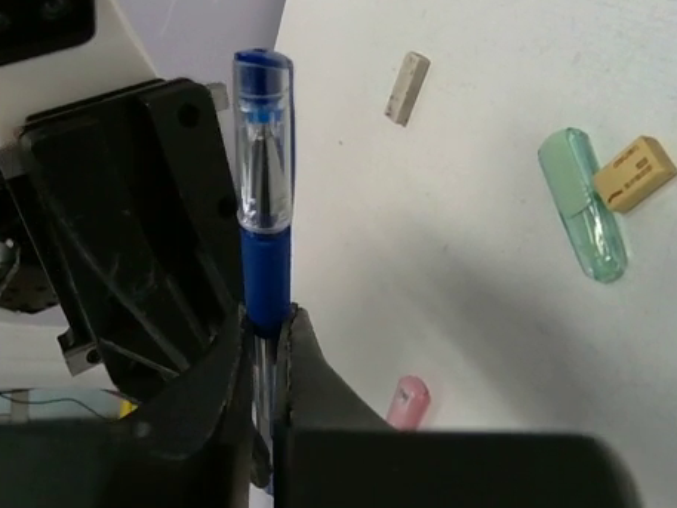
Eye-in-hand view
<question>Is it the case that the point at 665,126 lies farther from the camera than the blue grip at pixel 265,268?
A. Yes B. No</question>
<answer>A</answer>
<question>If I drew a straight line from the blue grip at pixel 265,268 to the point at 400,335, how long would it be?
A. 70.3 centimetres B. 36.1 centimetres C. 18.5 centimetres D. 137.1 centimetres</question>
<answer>B</answer>
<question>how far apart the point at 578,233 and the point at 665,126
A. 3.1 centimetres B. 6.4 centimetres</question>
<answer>B</answer>
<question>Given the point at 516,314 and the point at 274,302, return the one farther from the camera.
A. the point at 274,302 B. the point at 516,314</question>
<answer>B</answer>
